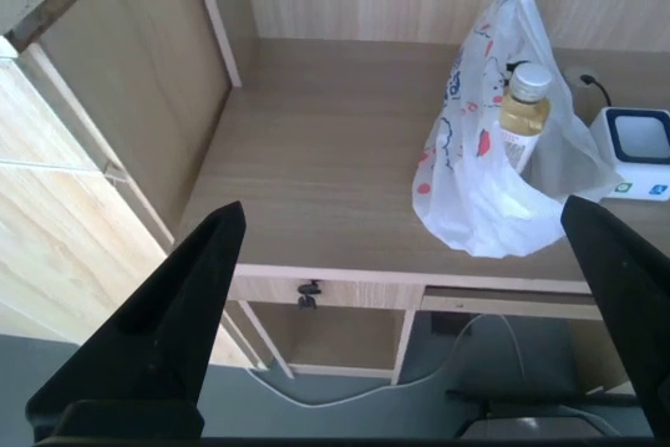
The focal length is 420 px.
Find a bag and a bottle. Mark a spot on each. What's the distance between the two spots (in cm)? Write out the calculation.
Bag: pixel (490, 212), depth ≈ 42.1 cm
Bottle: pixel (526, 110), depth ≈ 41.1 cm
Offset in the image plane ≈ 10.7 cm
Depth offset = 42.1 - 41.1 = 1.0 cm
Total distance = √(offset in the image plane² + depth offset²) = √(10.7² + 1.0²) = 10.7 cm
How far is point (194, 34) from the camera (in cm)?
54.1
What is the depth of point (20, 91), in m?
0.336
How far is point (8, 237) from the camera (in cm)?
56.5
